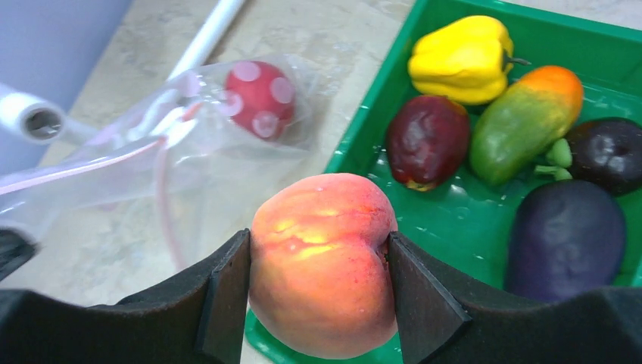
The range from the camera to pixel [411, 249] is 12.1 cm.
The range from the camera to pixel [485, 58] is 27.7 cm.
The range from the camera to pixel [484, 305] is 6.6 cm.
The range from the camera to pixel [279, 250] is 12.6 cm.
